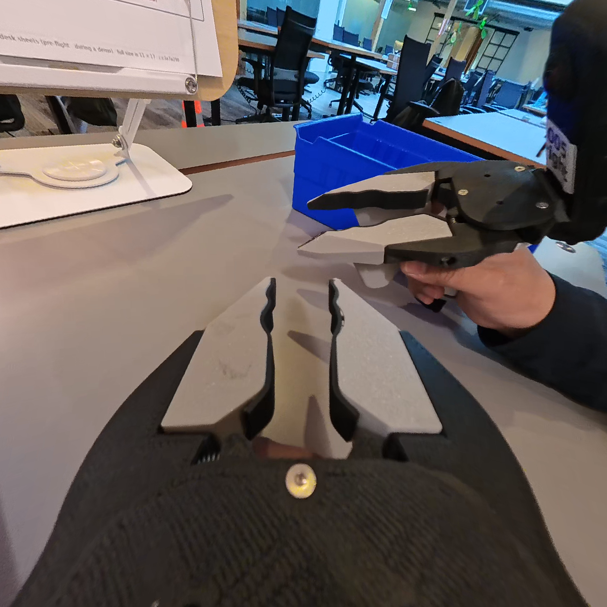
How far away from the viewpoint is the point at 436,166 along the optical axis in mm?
199

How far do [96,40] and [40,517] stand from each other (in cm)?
32.0

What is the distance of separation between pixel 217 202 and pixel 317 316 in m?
0.222

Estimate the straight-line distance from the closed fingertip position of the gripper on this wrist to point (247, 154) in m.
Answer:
0.430

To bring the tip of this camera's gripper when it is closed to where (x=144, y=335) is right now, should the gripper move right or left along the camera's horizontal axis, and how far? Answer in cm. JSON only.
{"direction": "left", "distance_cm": 12.2}

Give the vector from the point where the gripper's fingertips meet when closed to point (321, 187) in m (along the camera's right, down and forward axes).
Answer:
(0.024, -0.133, 0.171)

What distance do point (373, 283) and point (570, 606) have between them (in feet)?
0.598

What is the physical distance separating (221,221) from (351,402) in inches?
11.85

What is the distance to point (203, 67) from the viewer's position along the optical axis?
260 millimetres

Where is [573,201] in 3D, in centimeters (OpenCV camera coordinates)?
(15.1, -5.7, 14.2)

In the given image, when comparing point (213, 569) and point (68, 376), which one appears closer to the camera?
point (213, 569)

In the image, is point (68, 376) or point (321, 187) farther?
point (321, 187)

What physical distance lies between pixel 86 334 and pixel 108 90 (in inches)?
7.86

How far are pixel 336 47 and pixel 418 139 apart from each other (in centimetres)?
341.6

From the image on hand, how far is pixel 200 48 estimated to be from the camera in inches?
9.92

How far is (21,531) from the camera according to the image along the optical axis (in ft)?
0.389

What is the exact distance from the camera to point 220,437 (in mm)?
63

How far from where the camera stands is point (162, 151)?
1.353 ft

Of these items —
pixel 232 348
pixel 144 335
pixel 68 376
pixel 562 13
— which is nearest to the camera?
pixel 232 348

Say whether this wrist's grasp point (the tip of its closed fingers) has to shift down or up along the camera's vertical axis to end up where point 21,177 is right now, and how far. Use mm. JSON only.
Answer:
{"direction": "up", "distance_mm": 128}

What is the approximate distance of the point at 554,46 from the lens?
0.113 m

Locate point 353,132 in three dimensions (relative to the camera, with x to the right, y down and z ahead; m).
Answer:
(0.084, -0.288, 0.430)

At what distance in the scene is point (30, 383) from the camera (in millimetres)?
159

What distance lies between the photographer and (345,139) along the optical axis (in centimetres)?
42.1

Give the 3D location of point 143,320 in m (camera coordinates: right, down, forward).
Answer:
(-0.128, 0.014, 0.204)

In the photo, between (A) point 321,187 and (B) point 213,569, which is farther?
(A) point 321,187

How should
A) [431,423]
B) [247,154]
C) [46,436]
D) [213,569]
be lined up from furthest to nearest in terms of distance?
[247,154], [46,436], [431,423], [213,569]
